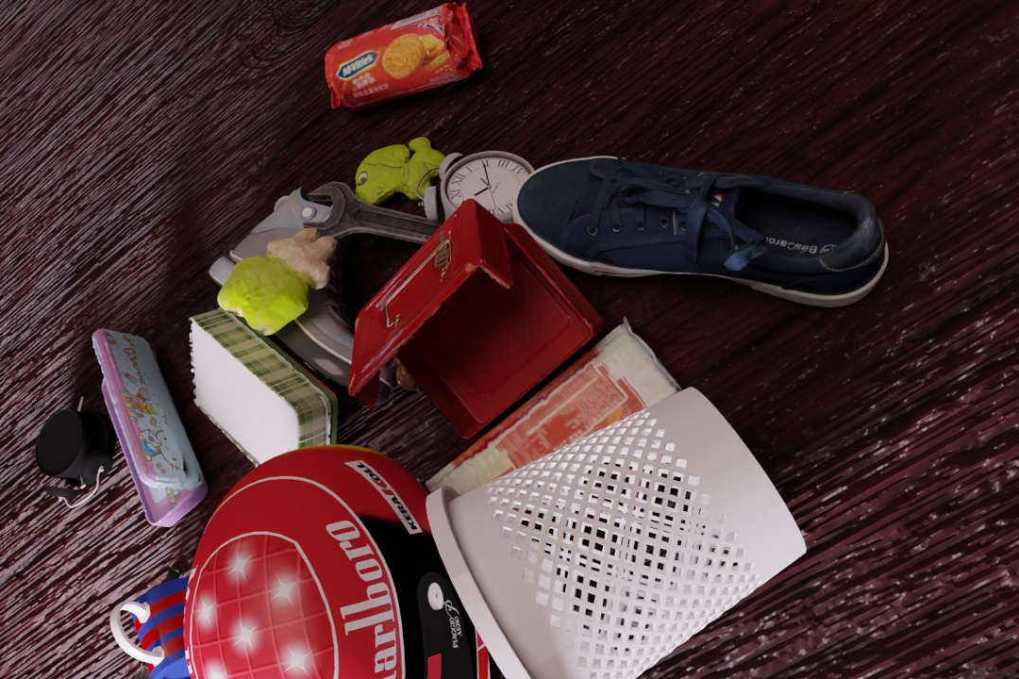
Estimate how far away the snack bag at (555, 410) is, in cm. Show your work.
Edge pixels: (429, 491), (630, 326)
True size across the view ~ 21.8 cm
Size in the image = sqrt((630 - 429)**2 + (491 - 326)**2) = 260 px
Focal length ~ 870 px
Distance from the camera = focal length * true size / size in the image = 870 * 21.8 / 260 = 72.9 cm
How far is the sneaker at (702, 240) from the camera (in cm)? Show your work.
Edge pixels: (515, 199), (889, 254)
True size across the view ~ 29.1 cm
Size in the image = sqrt((889 - 515)**2 + (254 - 199)**2) = 378 px
Distance from the camera = focal length * true size / size in the image = 870 * 29.1 / 378 = 67.0 cm
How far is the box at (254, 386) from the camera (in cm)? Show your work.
Edge pixels: (191, 317), (329, 444)
True size across the view ~ 18.3 cm
Size in the image = sqrt((329 - 191)**2 + (444 - 317)**2) = 188 px
Distance from the camera = focal length * true size / size in the image = 870 * 18.3 / 188 = 84.7 cm
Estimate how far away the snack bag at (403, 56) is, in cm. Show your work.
Edge pixels: (325, 79), (475, 33)
True size across the view ~ 16.4 cm
Size in the image = sqrt((475 - 325)**2 + (79 - 33)**2) = 157 px
Distance from the camera = focal length * true size / size in the image = 870 * 16.4 / 157 = 90.9 cm
